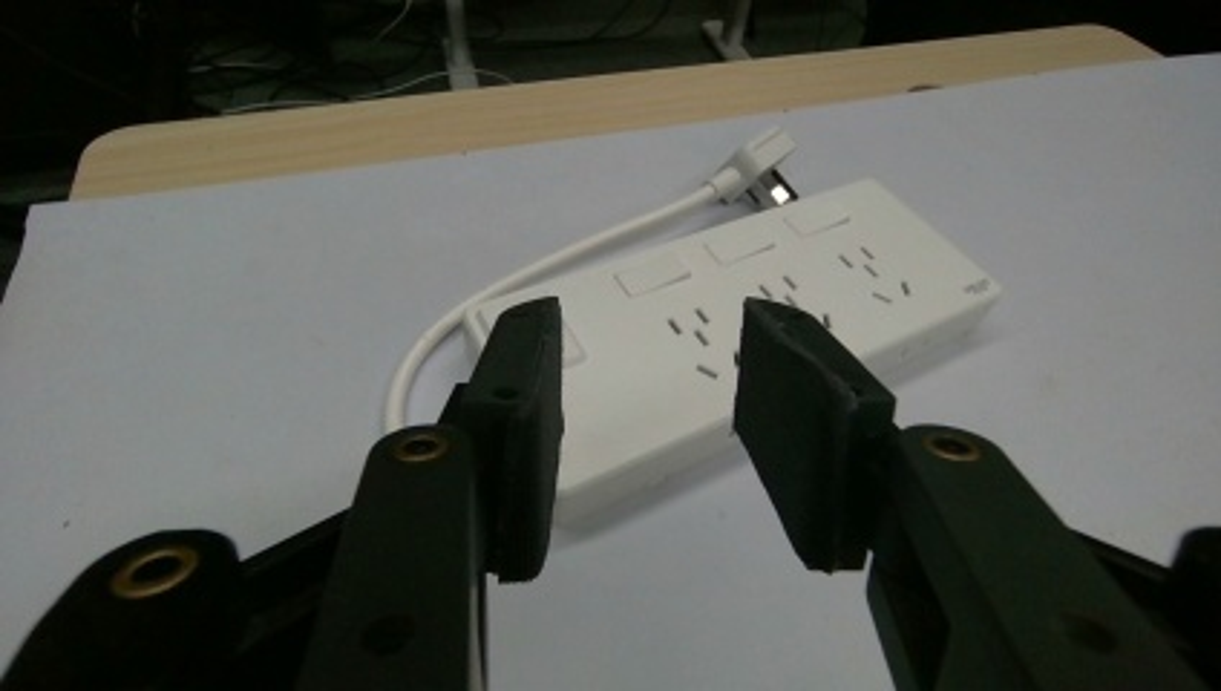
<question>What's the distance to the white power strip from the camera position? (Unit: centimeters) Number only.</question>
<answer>23.6</answer>
